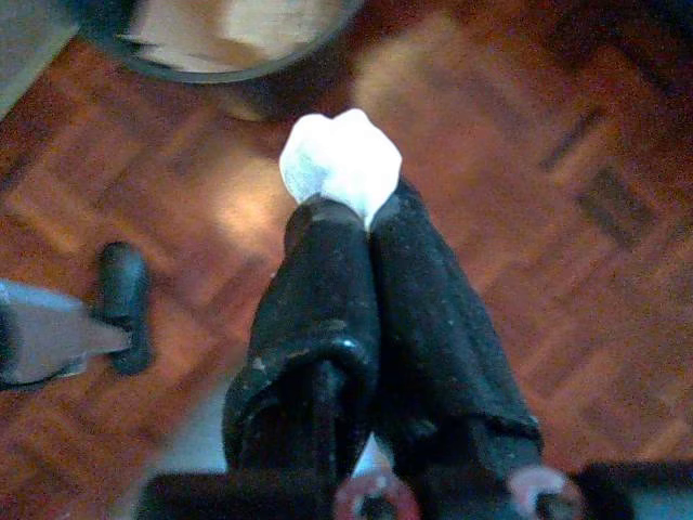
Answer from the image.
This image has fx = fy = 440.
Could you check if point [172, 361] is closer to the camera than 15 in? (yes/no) no
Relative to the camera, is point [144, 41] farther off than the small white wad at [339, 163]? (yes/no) yes
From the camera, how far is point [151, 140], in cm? 64.6 cm
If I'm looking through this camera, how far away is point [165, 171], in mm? 654 mm
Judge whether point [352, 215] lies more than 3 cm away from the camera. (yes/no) yes
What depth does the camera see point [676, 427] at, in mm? 685 mm
